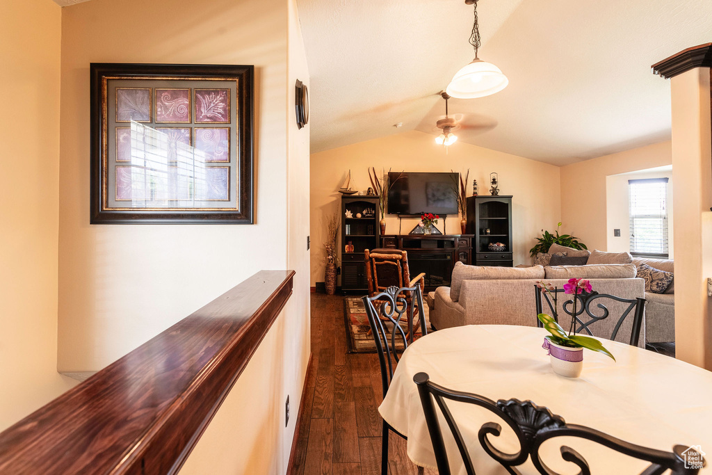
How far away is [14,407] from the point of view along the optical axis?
1328 mm

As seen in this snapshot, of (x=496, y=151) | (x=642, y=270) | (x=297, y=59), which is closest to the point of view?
(x=297, y=59)

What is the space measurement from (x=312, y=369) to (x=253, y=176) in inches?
73.2

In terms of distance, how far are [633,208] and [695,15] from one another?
147 inches

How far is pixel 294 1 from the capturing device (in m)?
1.74

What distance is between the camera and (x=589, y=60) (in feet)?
10.7

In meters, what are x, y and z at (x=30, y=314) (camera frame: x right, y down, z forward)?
(-1.43, 0.34, 1.38)

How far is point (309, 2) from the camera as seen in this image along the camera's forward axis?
1811 millimetres

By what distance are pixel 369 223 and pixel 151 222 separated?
4.64 meters

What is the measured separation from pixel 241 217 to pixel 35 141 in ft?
3.06

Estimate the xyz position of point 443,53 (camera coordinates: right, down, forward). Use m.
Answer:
(0.89, -1.87, 3.18)

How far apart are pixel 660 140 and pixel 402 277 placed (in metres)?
4.50

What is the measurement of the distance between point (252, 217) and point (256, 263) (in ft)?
0.71

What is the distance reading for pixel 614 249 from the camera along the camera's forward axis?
5418 millimetres

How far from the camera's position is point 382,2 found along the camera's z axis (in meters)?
2.04

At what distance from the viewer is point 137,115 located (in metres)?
1.46

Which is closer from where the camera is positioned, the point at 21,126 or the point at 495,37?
the point at 21,126

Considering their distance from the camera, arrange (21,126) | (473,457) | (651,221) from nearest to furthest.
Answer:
(473,457)
(21,126)
(651,221)

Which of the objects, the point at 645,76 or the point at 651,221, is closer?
the point at 645,76

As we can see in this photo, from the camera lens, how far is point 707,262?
168cm

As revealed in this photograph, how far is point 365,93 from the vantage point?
352cm

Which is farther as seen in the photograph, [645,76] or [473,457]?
[645,76]

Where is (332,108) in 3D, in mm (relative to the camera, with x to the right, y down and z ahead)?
(-281, -1514, 3658)
